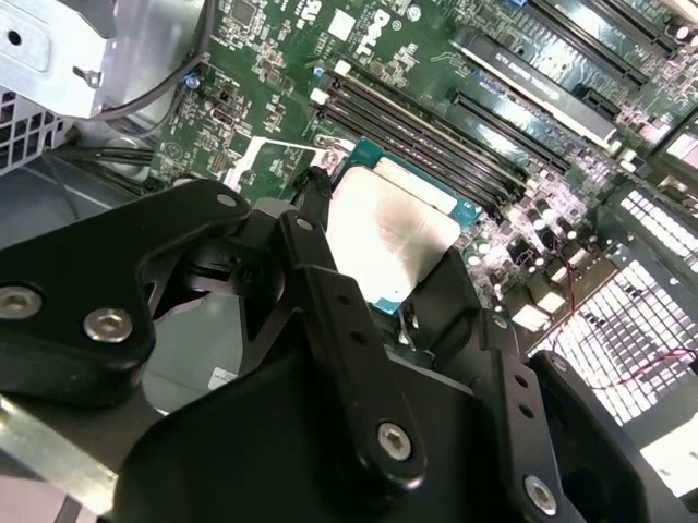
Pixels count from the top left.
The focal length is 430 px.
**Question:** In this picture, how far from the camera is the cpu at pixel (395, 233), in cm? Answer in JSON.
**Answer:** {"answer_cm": 14.6}

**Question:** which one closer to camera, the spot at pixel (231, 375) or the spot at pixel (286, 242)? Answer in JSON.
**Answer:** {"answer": "spot at pixel (286, 242)"}

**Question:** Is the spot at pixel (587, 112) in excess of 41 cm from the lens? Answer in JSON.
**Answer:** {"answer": false}

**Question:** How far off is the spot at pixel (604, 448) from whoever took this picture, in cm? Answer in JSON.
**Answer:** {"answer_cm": 9.2}

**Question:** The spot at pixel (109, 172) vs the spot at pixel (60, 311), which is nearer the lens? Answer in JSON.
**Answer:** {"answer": "spot at pixel (60, 311)"}

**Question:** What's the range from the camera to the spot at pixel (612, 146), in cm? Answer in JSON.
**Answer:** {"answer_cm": 21.9}

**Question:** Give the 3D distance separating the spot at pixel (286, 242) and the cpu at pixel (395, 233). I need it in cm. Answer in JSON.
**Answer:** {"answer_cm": 5.3}

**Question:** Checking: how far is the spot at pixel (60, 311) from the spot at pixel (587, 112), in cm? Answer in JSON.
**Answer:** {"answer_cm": 22.1}

